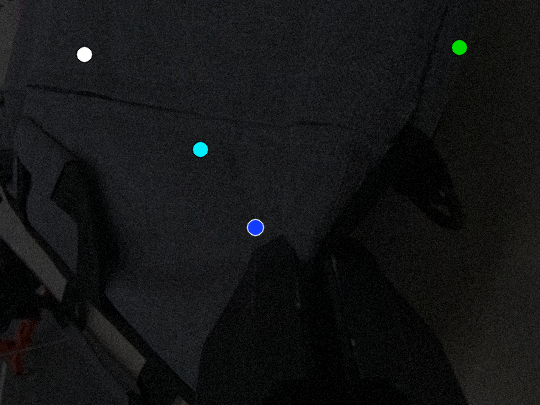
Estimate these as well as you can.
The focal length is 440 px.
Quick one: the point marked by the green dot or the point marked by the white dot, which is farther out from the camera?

The point marked by the white dot.

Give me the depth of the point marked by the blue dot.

0.109 meters.

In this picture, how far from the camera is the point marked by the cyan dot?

0.127 meters.

